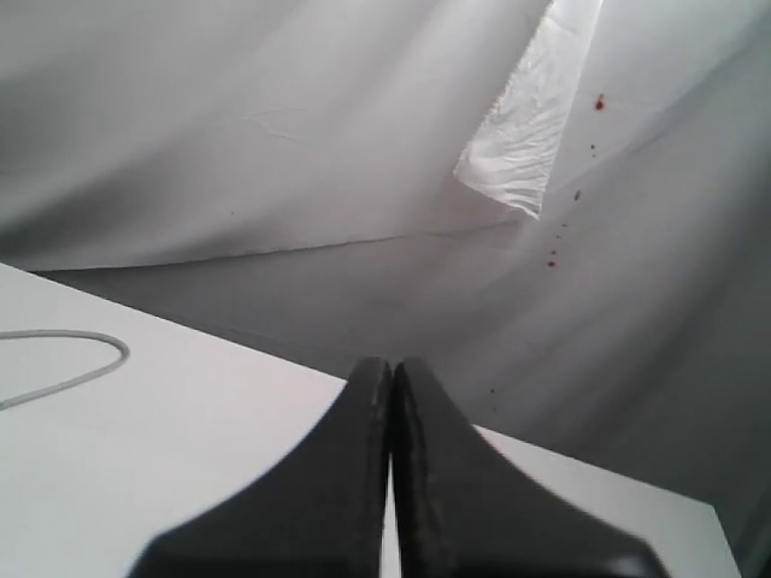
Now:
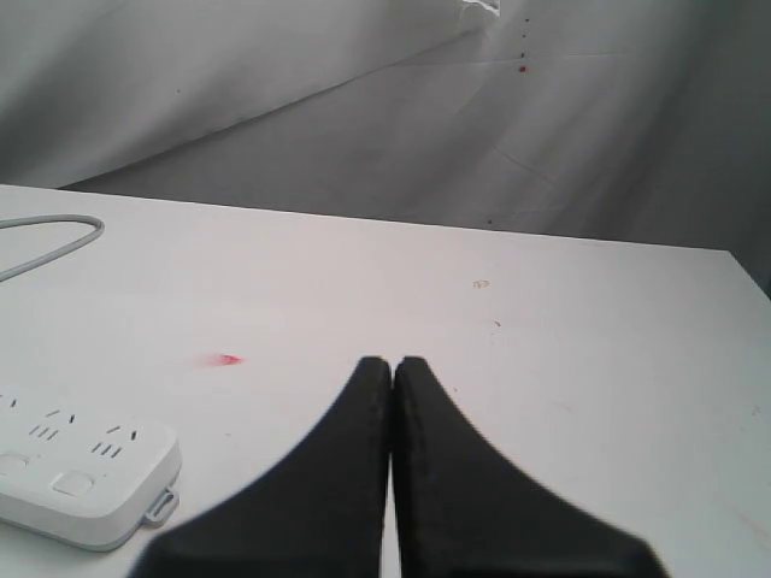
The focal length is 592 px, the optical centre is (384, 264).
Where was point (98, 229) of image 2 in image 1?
[123, 356]
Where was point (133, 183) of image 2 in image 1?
[167, 281]
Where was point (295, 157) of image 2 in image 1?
[323, 291]
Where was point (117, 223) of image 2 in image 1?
[140, 350]
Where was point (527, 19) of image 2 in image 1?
[561, 224]
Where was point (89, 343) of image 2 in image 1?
[90, 501]
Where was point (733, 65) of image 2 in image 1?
[748, 308]
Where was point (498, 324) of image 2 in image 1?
hidden
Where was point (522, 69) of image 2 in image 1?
[550, 264]
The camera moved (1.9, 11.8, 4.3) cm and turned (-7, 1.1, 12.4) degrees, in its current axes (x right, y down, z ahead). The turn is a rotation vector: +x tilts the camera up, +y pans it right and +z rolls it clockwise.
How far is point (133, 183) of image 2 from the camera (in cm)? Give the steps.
Match in image 1: (167, 281)
Lens distortion: small
Corrected for the turn = (167, 281) rotated by (7, -1.1, -12.4) degrees = (155, 257)
Shift in y = 257 − 183 = 74 px
Pixels from centre = 257 − 264 = -7 px
Depth = (focal length × move down − pixels from centre × move ahead) / shift = (592 × 11.8 − (-7) × 4.3) / 74 = (6985.6 − (-30.1)) / 74 = 7015.7 / 74 = 94.8 cm
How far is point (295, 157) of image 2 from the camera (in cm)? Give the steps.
Match in image 1: (323, 291)
Lens distortion: small
Corrected for the turn = (323, 291) rotated by (7, -1.1, -12.4) degrees = (311, 233)
Shift in y = 233 − 157 = 76 px
Pixels from centre = 233 − 264 = -31 px
Depth = (focal length × move down − pixels from centre × move ahead) / shift = (592 × 11.8 − (-31) × 4.3) / 76 = (6985.6 − (-133.3)) / 76 = 7118.9 / 76 = 93.7 cm
